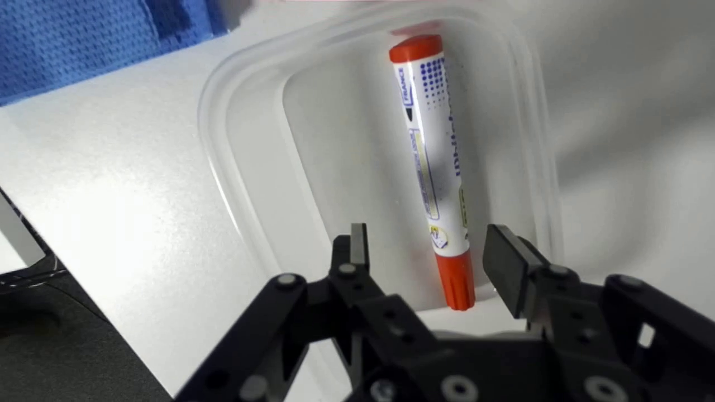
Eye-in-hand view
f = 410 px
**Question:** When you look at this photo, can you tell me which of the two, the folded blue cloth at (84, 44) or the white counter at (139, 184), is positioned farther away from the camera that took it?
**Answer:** the white counter

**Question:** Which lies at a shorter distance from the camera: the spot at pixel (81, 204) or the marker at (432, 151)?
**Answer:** the marker at (432, 151)

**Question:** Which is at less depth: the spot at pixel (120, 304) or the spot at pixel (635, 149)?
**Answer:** the spot at pixel (635, 149)

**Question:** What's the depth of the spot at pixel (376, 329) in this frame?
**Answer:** 0.095 meters

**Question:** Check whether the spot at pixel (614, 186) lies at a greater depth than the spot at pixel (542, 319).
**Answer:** yes

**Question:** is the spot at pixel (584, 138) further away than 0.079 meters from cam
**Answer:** yes

